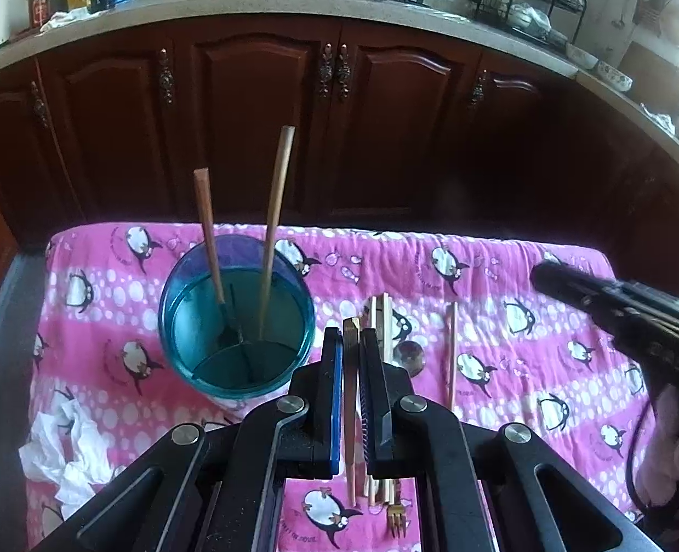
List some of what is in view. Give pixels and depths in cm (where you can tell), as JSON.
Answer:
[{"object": "fork", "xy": [396, 521], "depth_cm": 25.4}, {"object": "pink penguin cloth", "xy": [517, 340], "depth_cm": 40.2}, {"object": "spoon", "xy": [410, 359]}, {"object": "blue cup", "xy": [237, 323], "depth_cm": 28.5}, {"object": "single chopstick", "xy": [453, 356], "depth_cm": 37.6}, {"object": "wooden chopstick", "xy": [351, 427], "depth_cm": 12.2}]

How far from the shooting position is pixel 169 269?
0.360 meters

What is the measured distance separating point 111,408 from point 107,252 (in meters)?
0.186

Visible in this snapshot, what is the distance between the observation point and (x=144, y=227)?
367 millimetres

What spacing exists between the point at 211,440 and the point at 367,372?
4.7cm

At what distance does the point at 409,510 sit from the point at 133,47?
97.3 centimetres

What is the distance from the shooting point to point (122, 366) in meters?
0.303

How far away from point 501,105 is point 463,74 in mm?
184

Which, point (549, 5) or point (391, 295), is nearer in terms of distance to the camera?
point (391, 295)

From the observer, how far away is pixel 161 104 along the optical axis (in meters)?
0.686

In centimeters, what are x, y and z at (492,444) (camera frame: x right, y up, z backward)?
(3.5, -3.9, -6.6)

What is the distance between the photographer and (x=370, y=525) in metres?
0.250

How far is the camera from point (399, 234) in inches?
16.51

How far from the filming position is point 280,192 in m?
0.238

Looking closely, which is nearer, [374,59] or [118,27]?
[118,27]

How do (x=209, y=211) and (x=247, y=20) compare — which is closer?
(x=209, y=211)

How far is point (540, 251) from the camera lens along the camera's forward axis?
1.448ft

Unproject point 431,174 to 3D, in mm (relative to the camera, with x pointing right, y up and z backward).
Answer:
(299, 332, -1041)
